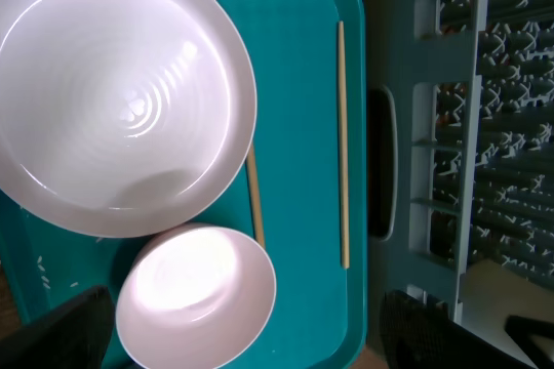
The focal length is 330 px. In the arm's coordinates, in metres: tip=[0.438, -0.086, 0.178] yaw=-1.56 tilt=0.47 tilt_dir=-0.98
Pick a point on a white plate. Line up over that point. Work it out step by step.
White plate: pixel (105, 87)
Going straight down, the gripper lands at: (156, 185)
Error right in the picture ≈ -0.031 m
Error up in the picture ≈ 0.071 m
Picture right, in the arm's axes = (cos(yaw), sin(yaw)) = (cos(-1.56), sin(-1.56)) = (0.011, -1.000)
Picture up, in the arm's axes = (-sin(yaw), cos(yaw)) = (1.000, 0.011)
Move = error right * picture right + error up * picture up = -0.031 * (0.011, -1.000) + 0.071 * (1.000, 0.011) = (0.071, 0.032) m
Target = tip + move = (0.438, -0.086) + (0.071, 0.032) = (0.509, -0.054) m
Length of the move = sqrt(0.071^2 + 0.032^2) = 0.078 m
Lined up to begin with (within 0.02 m)? 0.078 >= 0.02, so no
